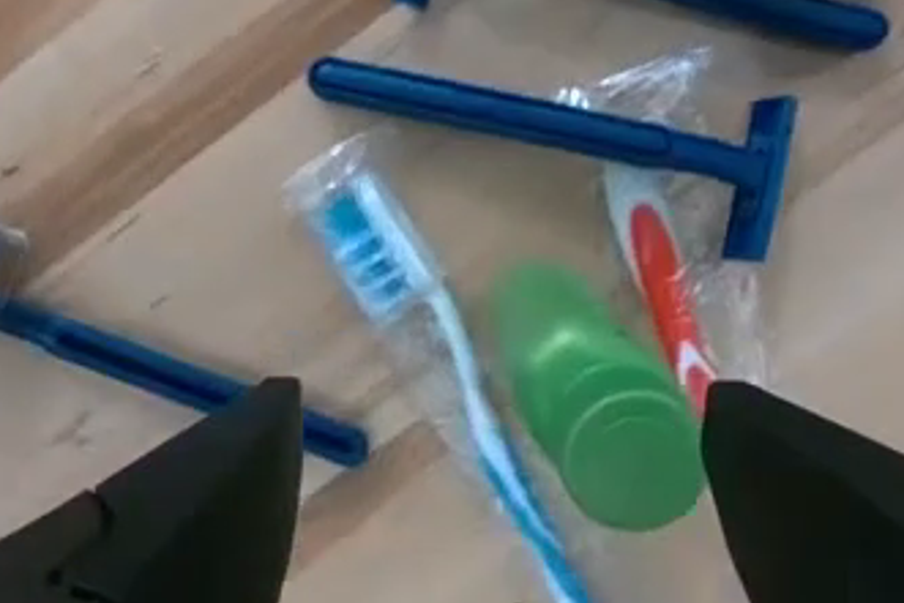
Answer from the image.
Prompt: To start with the leftmost of the two items in the image, which should the arm pick up, the red handle at [665, 298] or the wrapped toothbrush at [468, 443]?
A: the red handle
B: the wrapped toothbrush
Response: B

Prompt: Of the two ends of the x-interval covering the wrapped toothbrush at [468, 443] and the red handle at [665, 298], which, left or right, is set by the red handle at [665, 298]?
A: left
B: right
Response: B

